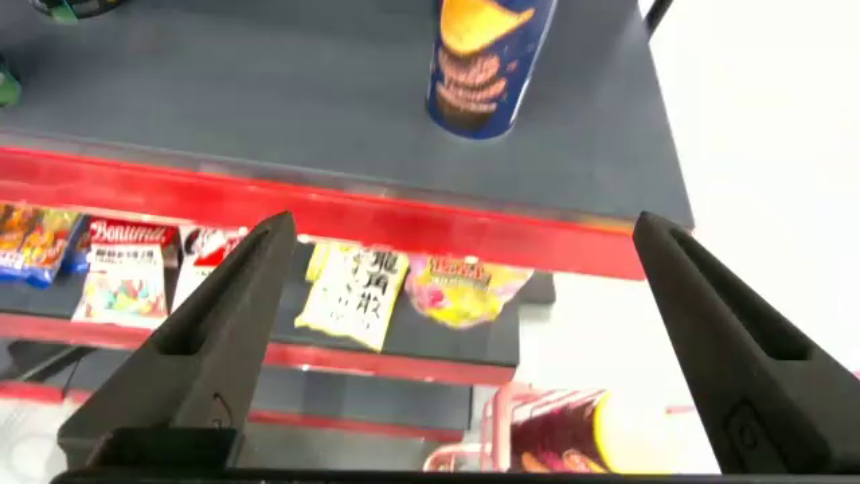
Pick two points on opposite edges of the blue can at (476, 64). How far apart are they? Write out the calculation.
Actual size ~ 5.7 cm
Edges: (435, 59), (531, 72)
Size in the image = sqrt((531 - 435)**2 + (72 - 59)**2) = 97 px
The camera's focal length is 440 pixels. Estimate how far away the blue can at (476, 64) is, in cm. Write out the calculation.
Distance from the camera = focal length * actual size / size in the image = 440 * 5.7 / 97 = 25.9 cm
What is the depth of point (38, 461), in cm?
99.1
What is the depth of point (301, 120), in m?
0.29
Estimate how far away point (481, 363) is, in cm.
64.0
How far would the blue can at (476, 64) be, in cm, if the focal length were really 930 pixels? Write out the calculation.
Distance from the camera = focal length * actual size / size in the image = 930 * 5.7 / 97 = 54.6 cm
